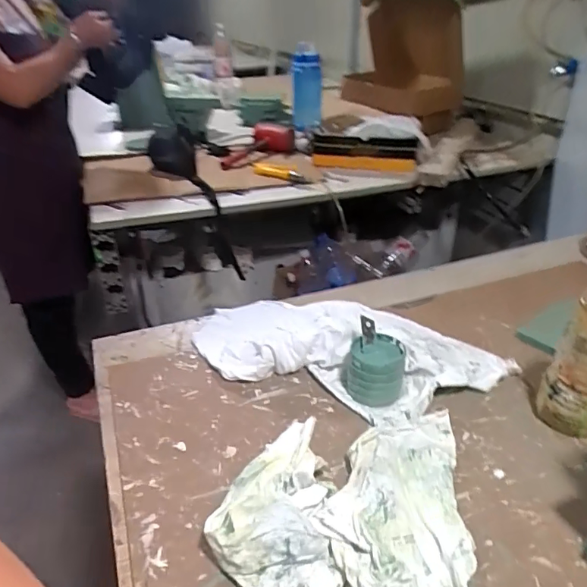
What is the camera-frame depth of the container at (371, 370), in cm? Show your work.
Edge pixels: (376, 333), (376, 407)
Real span across the view ~ 8.8 cm
Span in the image = 407 - 333 = 74 px
Focal length ~ 500 px
Depth = focal length * real span / span in the image = 500 * 8.8 / 74 = 59.5 cm
